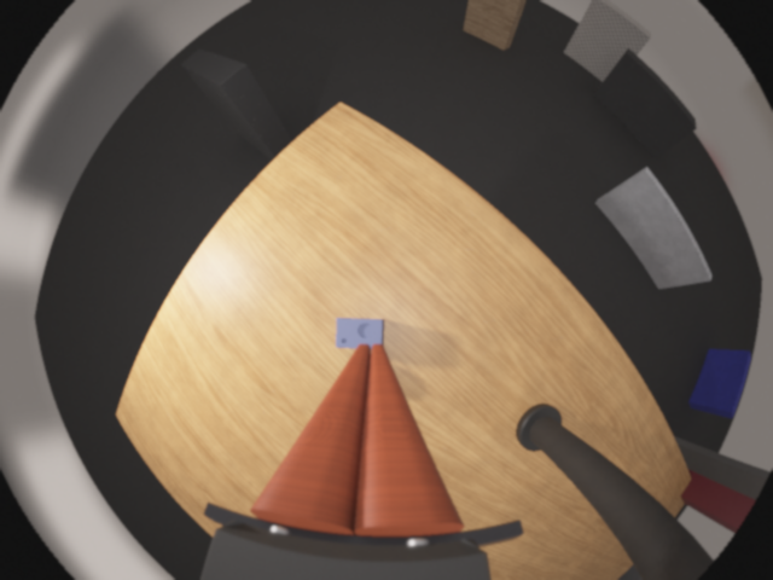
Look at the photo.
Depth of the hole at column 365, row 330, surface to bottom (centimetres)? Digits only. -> 0.4
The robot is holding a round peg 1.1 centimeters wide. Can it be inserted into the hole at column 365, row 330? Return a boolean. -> true
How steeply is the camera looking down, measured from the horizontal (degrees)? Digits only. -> 83
